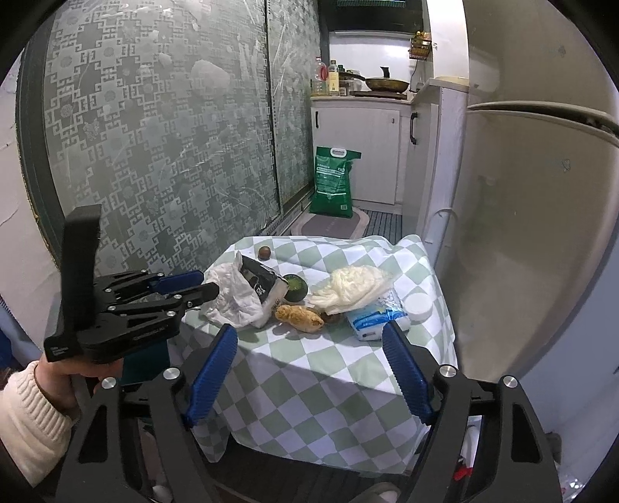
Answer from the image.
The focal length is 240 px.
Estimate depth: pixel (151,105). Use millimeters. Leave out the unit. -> 380
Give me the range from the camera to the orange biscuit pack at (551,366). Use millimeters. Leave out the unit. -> no orange biscuit pack visible
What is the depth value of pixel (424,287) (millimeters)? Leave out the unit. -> 244
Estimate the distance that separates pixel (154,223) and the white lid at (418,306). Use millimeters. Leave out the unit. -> 588
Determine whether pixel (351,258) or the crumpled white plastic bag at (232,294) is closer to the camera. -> crumpled white plastic bag at (232,294)
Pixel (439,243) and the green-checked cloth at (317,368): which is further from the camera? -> pixel (439,243)
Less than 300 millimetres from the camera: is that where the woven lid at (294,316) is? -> no woven lid in view
